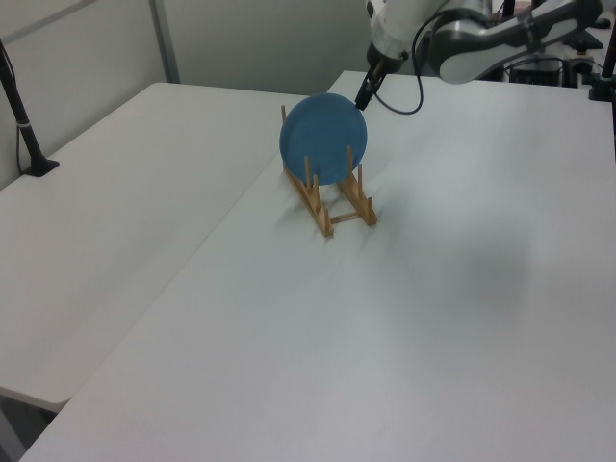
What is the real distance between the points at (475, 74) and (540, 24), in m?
0.12
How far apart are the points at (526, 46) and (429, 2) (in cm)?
16.7
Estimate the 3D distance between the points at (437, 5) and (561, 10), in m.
0.19
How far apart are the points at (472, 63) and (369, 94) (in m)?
0.25
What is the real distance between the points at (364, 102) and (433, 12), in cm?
24.3
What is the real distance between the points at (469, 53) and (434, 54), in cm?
5.6
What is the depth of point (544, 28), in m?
0.87
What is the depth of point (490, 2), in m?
0.97
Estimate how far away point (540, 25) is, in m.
0.87
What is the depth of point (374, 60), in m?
1.09
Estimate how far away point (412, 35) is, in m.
1.01
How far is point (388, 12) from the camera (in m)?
0.99
